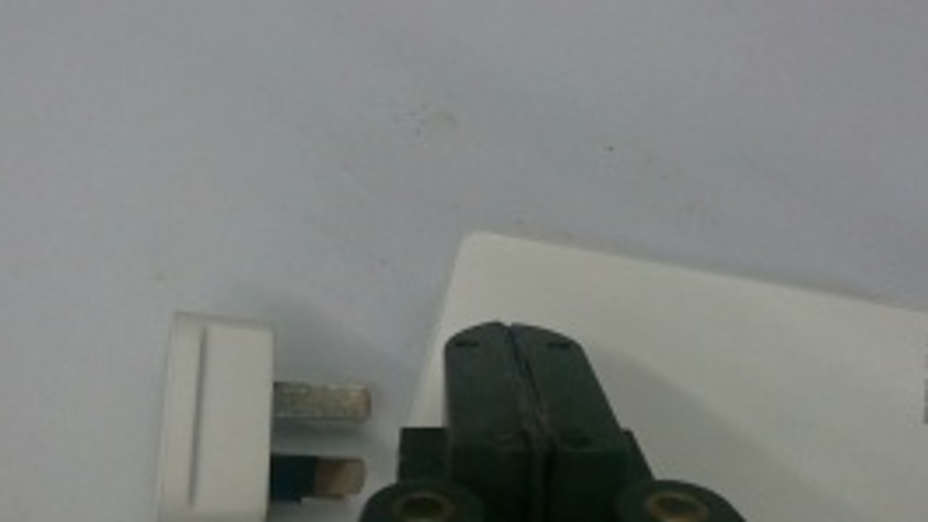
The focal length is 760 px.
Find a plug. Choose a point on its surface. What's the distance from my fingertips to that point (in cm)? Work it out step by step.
Where the fingertips would meet: at (500, 386), depth ≈ 11.2 cm
Plug: at (222, 474), depth ≈ 11.2 cm
Forward = object depth - fingertip depth = 11.2 - 11.2 = 0.0 cm
Right of the fingertips ≈ -4.1 cm
Down from the fingertips ≈ 1.3 cm
Straight-line distance = sqrt(forward^2 + right^2 + down^2) = sqrt(0.0^2 + (-4.1)^2 + 1.3^2) = 4.3 cm
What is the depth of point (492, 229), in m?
0.157
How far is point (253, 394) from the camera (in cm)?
11.7
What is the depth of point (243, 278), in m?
0.159
